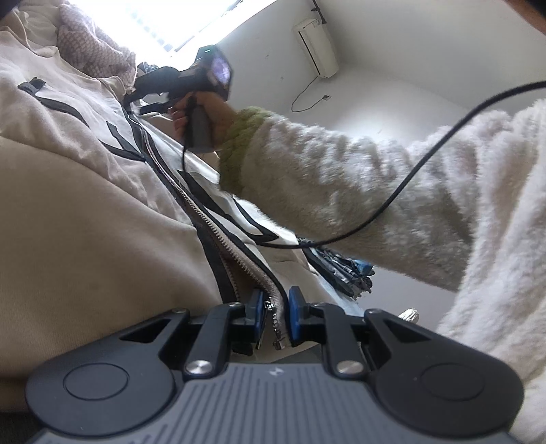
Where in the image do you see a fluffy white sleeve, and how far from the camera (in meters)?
[358, 184], 0.242 meters

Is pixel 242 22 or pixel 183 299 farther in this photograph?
pixel 242 22

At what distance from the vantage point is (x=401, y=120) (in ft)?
6.95

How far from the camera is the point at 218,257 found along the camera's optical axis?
0.16 metres

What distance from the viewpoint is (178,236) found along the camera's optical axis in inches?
5.53

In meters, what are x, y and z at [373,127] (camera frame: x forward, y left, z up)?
(2.238, -0.959, 1.046)

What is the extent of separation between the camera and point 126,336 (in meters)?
0.07

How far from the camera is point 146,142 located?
0.28m

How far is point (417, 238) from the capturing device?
8.74 inches

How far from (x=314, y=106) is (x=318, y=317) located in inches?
116.72

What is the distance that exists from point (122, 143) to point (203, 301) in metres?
0.15

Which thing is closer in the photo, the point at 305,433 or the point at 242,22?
the point at 305,433

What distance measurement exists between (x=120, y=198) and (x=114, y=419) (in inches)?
4.03

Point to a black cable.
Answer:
[409,177]

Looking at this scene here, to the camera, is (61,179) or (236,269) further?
(236,269)

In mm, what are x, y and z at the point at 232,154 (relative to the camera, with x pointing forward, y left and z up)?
(300, 53, 96)

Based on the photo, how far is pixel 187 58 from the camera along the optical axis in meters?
2.01

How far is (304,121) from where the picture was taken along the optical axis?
8.592 ft

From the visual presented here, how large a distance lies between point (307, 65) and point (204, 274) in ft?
10.45
